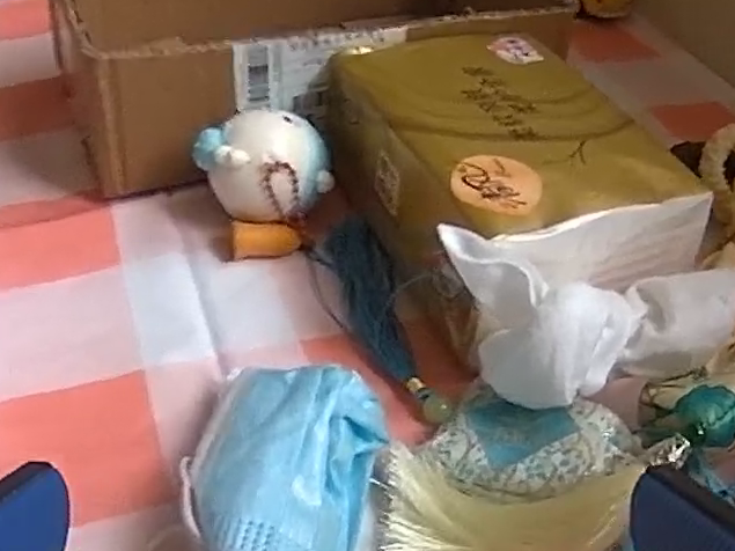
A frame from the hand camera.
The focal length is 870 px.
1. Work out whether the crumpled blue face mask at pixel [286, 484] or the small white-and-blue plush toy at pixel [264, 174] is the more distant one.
Probably the small white-and-blue plush toy.
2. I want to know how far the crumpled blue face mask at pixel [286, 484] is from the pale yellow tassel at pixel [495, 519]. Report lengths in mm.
I get 65mm.
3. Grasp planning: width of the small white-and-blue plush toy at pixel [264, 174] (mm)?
I'd put it at 46mm.
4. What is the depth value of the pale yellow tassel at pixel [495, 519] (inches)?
That's 9.4in.
